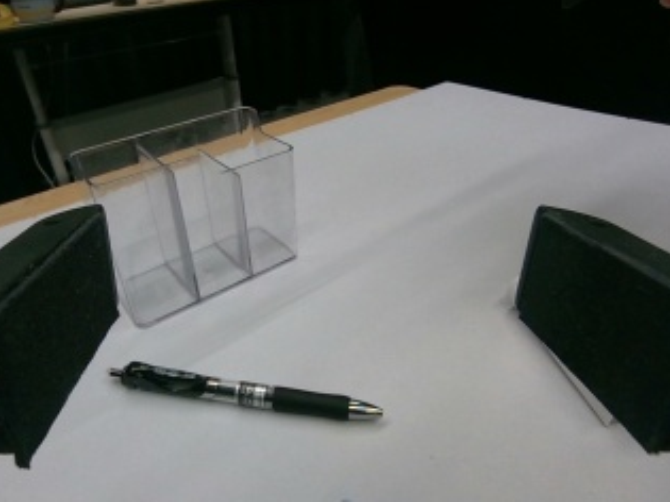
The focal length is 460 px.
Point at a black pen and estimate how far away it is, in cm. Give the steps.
Location: (245, 394)
Edge pixels: (109, 370), (382, 415)
Size in pixels = sqrt((382 - 109)^2 + (415 - 370)^2) = 277 px
Actual size ≈ 14.9 cm
Distance from the camera = focal length * actual size / size in pixels = 460 * 14.9 / 277 = 24.7 cm
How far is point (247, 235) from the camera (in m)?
0.312
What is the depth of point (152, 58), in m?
2.064
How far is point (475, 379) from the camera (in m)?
0.246
